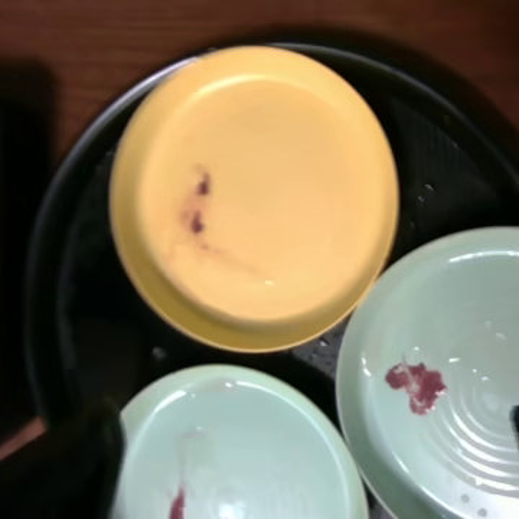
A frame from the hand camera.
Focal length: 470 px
Input: How far is the yellow plate at pixel (255, 180) from where the fingertips are?
Output: 23.0 cm
